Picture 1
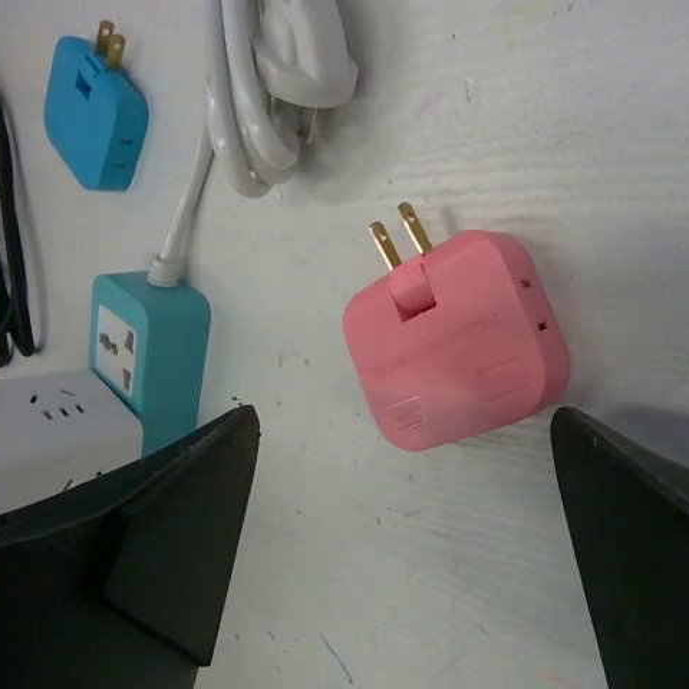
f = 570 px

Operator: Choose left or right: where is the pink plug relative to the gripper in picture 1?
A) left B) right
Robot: B
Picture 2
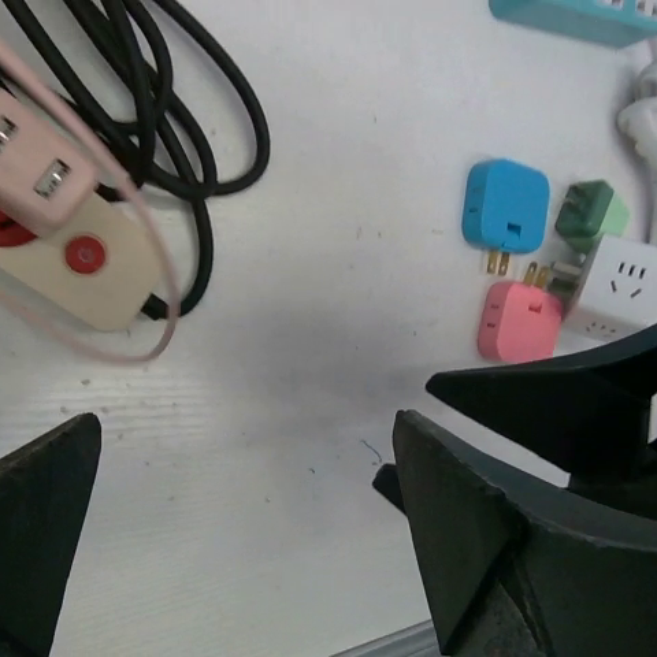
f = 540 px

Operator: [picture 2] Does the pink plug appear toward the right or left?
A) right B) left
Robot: B
